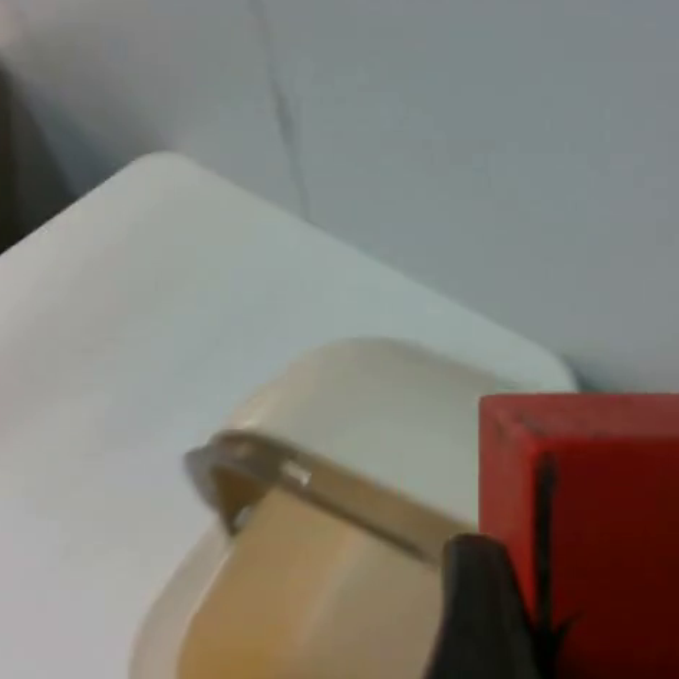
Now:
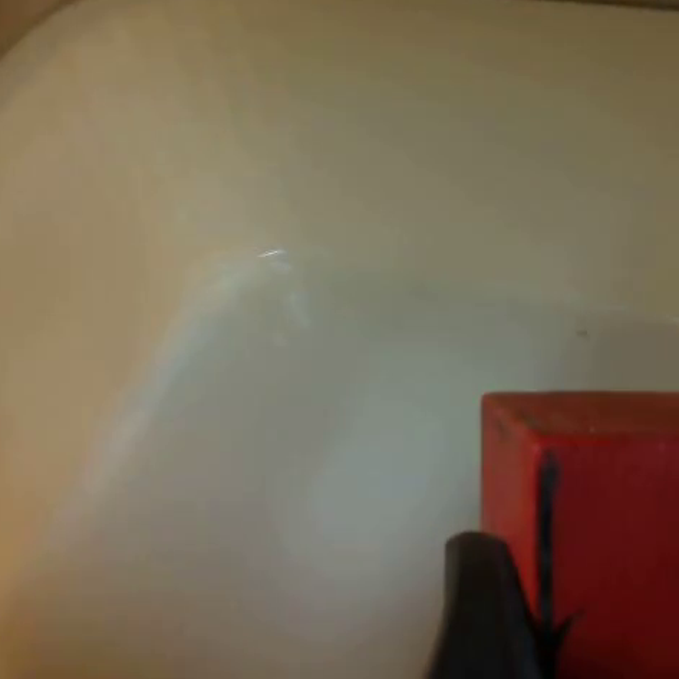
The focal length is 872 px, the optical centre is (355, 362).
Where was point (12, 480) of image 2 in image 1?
[279, 620]
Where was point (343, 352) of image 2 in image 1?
hidden
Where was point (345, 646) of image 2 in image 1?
out of view
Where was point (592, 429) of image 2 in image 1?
on the gripper
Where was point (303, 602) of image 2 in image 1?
out of view
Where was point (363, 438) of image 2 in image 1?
hidden
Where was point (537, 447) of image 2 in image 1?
on the gripper
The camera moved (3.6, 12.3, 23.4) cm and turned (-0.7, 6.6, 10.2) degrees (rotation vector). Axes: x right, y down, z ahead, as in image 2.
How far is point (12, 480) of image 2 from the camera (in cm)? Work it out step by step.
Match in image 1: (279, 620)
Lens distortion: small
Without the rotation = (279, 620) rotated by (0.7, -6.6, -10.2) degrees = (224, 630)
Shift in x = 224 - 12 = 212 px
Pixels from centre = 224 - 355 = -131 px
Depth = (focal length * move right - pixels from centre * move ahead) / shift = (872 * 3.6 - (-131) * 23.4) / 212 = (3139.2 - (-3065.4)) / 212 = 6204.6 / 212 = 29.3 cm
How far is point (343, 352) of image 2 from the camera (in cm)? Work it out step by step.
Match in image 1: hidden, so can't triangulate
Estimated depth ≈ 34.2 cm
